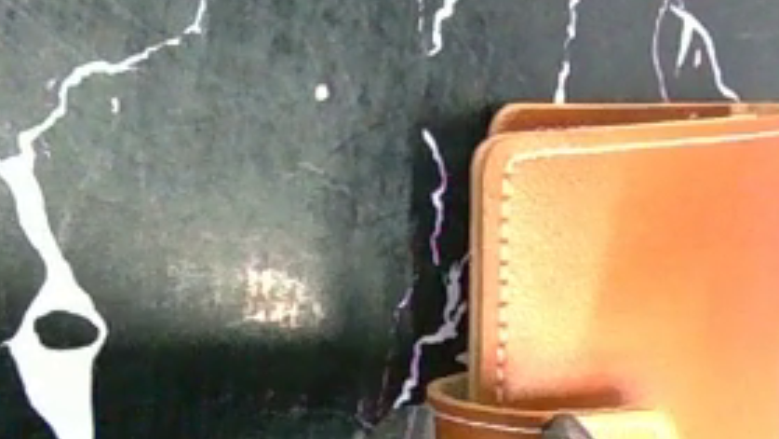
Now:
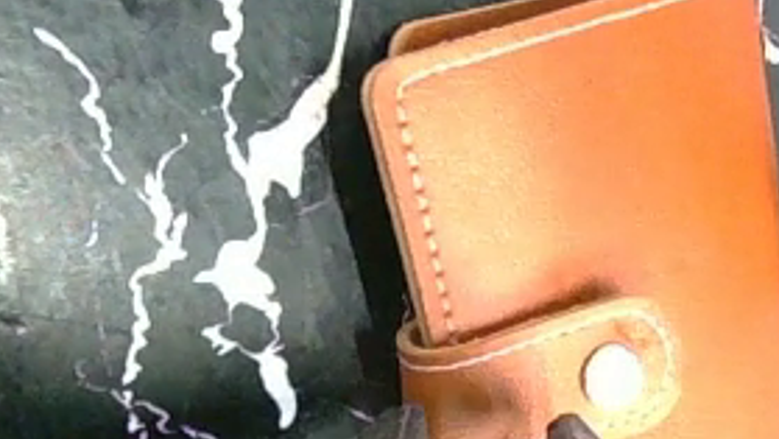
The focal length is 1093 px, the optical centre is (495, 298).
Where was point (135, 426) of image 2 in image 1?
out of view
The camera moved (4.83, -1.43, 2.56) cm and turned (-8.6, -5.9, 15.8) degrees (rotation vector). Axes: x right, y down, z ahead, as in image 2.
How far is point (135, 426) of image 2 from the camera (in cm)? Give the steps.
Match in image 1: out of view, so can't triangulate
Depth ≈ 13.5 cm
